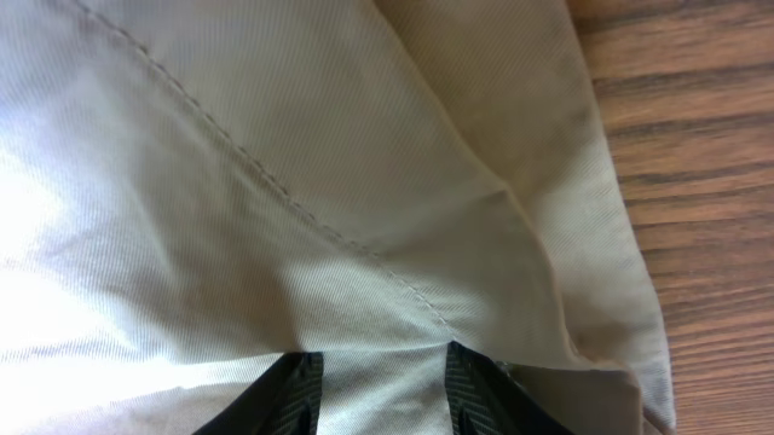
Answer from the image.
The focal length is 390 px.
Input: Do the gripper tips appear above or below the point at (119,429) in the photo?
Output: above
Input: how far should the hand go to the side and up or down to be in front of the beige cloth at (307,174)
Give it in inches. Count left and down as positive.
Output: [+0.5, -2.0]
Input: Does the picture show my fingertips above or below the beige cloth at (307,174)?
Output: below
